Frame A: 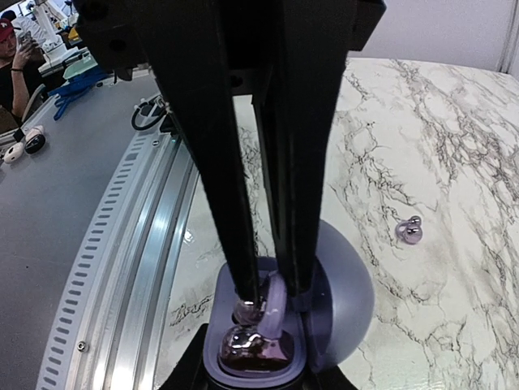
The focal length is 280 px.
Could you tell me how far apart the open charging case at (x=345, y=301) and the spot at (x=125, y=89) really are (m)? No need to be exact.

About 0.62 m apart.

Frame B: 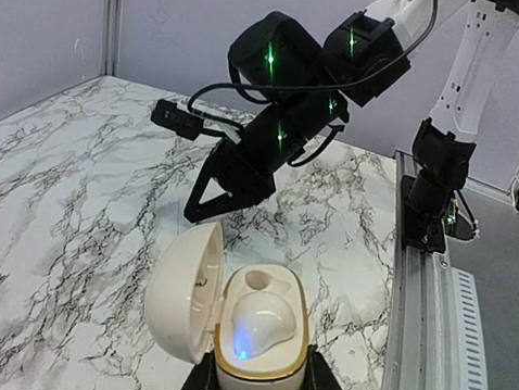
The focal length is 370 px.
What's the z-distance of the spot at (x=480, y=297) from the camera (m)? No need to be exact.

Roughly 0.42 m from the viewpoint.

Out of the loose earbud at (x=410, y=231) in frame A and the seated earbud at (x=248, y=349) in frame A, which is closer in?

It looks like the seated earbud is nearer.

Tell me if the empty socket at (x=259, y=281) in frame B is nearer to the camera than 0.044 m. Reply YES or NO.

NO

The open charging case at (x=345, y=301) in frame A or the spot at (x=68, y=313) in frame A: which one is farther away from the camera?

The spot at (x=68, y=313) in frame A.

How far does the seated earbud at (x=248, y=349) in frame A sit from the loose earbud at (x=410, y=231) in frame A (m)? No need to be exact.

It comes to 0.22 m.

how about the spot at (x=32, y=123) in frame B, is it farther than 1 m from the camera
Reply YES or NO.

NO

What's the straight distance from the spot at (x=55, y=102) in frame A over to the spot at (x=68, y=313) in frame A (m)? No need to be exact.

Roughly 0.61 m in a straight line.

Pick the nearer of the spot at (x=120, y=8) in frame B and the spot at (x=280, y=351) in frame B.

Should be the spot at (x=280, y=351) in frame B.

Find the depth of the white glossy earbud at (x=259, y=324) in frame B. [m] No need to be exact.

Roughly 0.08 m from the viewpoint.

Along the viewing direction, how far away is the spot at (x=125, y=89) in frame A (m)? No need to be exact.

Roughly 0.54 m.

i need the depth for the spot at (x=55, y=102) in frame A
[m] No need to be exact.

It's roughly 0.58 m from the lens.

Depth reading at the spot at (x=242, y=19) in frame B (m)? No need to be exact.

That's 0.71 m.

